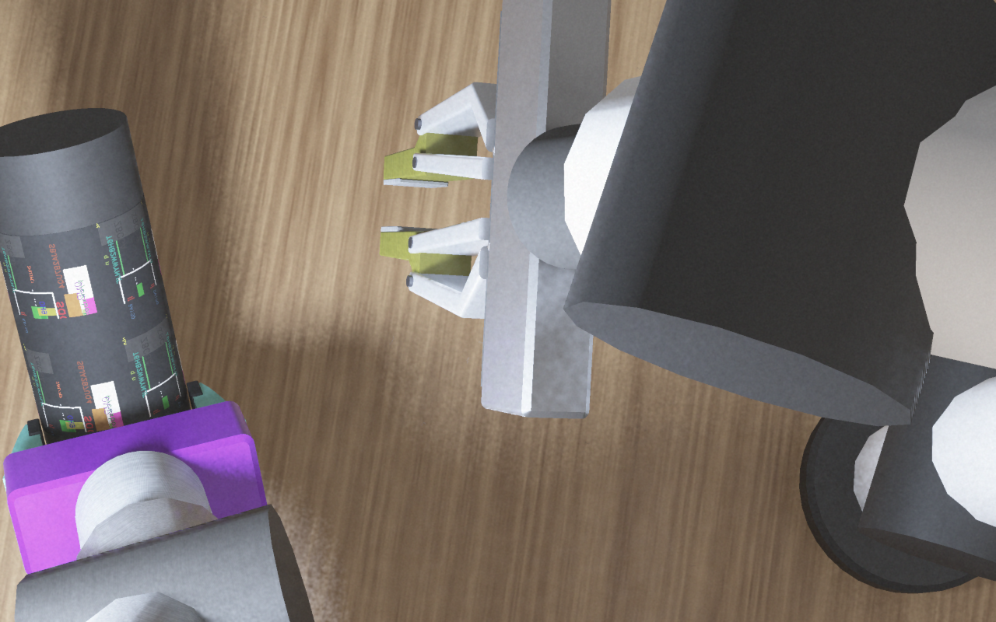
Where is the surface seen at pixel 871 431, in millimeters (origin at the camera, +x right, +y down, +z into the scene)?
(212, 68, 1097)

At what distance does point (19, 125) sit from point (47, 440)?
161 millimetres

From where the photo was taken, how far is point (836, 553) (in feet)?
3.574

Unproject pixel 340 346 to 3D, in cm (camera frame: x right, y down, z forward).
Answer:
(-9.3, 2.1, 114.3)

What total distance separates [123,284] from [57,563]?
0.144 meters

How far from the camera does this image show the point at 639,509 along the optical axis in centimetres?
112.6

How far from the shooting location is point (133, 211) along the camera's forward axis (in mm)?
948

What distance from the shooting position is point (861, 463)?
107.2 centimetres

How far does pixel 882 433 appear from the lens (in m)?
1.046

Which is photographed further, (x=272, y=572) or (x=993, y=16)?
(x=272, y=572)

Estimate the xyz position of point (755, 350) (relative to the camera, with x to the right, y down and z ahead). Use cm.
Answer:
(6.3, 1.0, 47.5)

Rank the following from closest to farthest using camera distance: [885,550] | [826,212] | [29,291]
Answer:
[826,212], [29,291], [885,550]

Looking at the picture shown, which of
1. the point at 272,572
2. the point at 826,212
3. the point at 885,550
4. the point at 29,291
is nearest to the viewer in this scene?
the point at 826,212

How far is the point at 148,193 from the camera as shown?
1159mm

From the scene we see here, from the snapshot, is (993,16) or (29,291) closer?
(993,16)

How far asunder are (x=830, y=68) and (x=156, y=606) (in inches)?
14.25

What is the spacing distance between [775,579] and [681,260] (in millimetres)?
680

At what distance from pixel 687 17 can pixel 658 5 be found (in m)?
0.688

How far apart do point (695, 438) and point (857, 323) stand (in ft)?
2.198

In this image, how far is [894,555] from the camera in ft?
3.562

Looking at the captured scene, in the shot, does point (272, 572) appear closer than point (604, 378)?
Yes

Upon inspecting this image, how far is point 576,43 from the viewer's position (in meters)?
0.650

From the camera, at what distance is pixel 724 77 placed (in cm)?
47.9
